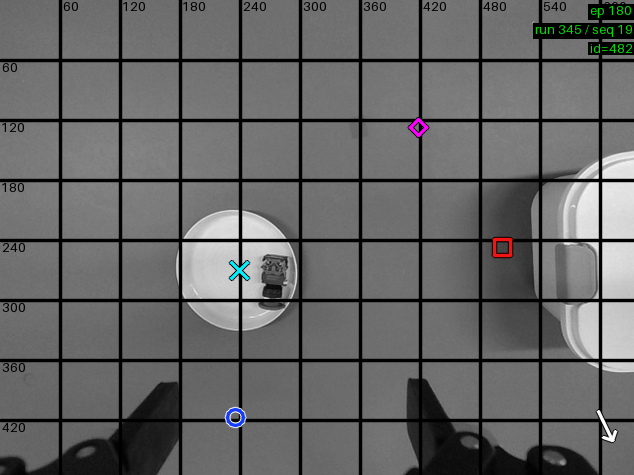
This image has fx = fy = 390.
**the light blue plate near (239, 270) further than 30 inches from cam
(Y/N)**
N.

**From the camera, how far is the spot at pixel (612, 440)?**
Roughly 22.8 inches.

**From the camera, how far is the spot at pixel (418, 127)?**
Roughly 21.2 inches.

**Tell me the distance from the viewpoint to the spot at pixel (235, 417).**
Roughly 24.8 inches.

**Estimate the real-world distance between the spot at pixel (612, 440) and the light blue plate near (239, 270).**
Roughly 24.5 inches.

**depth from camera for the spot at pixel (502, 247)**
Roughly 21.7 inches.

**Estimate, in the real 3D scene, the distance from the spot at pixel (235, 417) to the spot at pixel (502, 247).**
Roughly 19.6 inches.

